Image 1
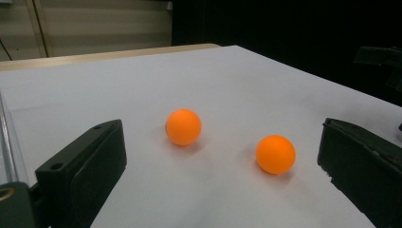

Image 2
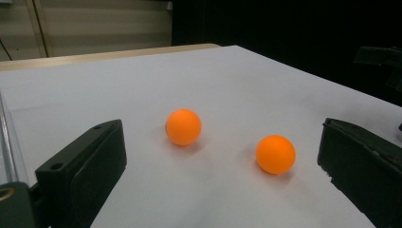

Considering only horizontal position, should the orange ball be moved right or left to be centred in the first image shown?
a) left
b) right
a) left
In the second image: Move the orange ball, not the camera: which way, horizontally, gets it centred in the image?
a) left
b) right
a) left
